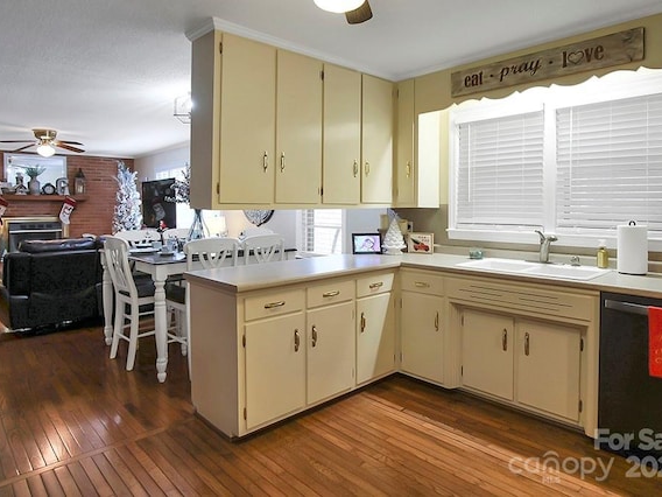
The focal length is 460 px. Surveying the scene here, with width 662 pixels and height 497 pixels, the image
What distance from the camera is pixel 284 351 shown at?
8.71 ft

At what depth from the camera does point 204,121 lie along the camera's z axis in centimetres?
271

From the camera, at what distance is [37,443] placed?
8.35ft

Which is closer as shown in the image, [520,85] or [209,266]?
[520,85]

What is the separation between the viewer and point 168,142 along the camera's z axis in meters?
7.79

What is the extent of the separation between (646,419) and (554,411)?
1.58 ft

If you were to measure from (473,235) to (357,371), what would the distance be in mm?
1419

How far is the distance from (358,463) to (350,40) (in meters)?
2.52

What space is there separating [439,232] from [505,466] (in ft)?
6.48

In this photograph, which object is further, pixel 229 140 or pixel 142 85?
pixel 142 85

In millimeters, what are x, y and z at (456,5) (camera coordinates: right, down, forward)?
(668, -1294, 2421)

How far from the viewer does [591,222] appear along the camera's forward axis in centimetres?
298

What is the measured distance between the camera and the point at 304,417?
9.20ft

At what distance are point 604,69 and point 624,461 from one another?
2.16 meters

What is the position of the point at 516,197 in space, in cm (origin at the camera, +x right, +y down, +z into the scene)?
(138, -38, 336)

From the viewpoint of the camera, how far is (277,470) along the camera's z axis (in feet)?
7.36

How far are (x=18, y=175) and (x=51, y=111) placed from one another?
14.0ft

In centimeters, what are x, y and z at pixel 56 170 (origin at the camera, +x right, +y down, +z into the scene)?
(-531, -150, 899)

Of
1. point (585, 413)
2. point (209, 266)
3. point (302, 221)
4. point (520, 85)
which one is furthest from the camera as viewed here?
point (302, 221)

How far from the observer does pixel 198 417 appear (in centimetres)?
282

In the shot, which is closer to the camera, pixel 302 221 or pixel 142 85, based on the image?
pixel 142 85

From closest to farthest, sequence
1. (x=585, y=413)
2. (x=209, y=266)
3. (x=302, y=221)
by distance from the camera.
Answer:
(x=585, y=413) < (x=209, y=266) < (x=302, y=221)

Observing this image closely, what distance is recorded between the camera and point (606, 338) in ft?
7.64
